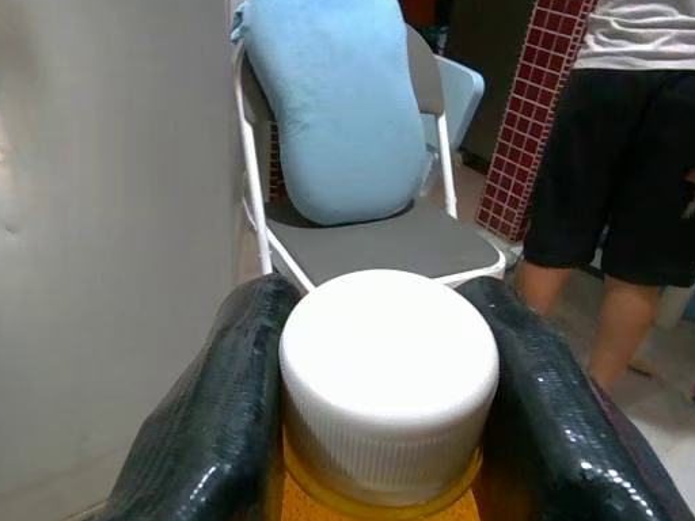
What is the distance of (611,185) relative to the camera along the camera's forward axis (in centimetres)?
101.5

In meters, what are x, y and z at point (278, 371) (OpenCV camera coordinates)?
(-0.009, 0.014, 0.070)

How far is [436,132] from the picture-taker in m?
1.101

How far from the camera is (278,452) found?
6.7cm

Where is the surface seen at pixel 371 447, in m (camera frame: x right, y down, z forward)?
(0.003, 0.022, 0.064)

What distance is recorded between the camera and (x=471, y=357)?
69mm

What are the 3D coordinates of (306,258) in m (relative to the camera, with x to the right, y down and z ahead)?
(-0.069, -0.003, 0.888)

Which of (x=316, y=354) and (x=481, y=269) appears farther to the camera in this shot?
(x=481, y=269)

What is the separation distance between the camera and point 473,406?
64mm

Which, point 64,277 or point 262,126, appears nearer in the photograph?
point 64,277

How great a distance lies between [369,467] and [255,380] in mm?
18

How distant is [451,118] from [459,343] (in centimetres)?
119.7

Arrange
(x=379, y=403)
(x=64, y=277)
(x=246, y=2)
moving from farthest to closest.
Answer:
(x=246, y=2) → (x=64, y=277) → (x=379, y=403)

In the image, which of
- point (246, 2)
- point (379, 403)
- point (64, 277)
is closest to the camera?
point (379, 403)

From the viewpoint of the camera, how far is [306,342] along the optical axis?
71 mm

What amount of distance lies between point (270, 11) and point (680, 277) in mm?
869

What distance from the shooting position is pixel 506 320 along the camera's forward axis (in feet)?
0.249

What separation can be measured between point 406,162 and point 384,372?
974 mm

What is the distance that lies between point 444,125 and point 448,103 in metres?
0.140

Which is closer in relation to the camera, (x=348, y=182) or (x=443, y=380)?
(x=443, y=380)

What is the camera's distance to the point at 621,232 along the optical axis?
1032 mm

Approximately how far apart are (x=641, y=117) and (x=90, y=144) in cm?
88.9

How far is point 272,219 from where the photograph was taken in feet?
3.220
